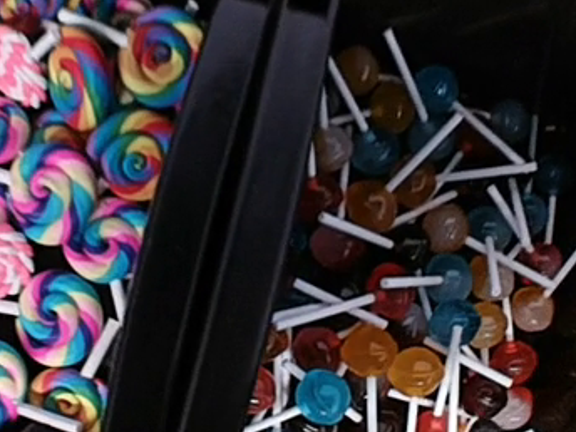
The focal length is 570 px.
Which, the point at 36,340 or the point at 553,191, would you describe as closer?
the point at 36,340

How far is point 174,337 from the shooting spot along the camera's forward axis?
0.270ft

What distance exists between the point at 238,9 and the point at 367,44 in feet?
0.23

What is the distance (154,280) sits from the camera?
0.271ft

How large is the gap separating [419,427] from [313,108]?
10.4 centimetres

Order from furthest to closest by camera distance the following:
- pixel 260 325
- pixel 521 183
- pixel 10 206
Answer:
pixel 521 183
pixel 10 206
pixel 260 325

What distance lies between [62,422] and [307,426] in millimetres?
65

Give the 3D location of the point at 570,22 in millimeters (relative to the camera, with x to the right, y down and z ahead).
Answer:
(68, -44, 118)

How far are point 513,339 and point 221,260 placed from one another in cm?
11.3

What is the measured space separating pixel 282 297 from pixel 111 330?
0.151 feet

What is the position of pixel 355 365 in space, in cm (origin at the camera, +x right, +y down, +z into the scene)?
(1.8, 3.9, 14.5)

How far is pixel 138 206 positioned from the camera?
0.14 m

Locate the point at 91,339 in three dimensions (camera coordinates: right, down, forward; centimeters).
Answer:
(-5.1, 3.3, 14.2)

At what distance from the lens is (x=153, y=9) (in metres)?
0.14

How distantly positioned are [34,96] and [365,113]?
91mm

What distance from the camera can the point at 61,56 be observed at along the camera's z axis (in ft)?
0.44

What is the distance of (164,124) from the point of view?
0.471 ft

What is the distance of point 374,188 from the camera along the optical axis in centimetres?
15.3

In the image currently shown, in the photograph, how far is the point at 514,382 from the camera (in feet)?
0.51

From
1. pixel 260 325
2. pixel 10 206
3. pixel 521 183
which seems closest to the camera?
pixel 260 325

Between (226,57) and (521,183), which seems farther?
(521,183)

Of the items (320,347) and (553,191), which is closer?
(320,347)

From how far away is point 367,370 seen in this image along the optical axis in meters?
0.15
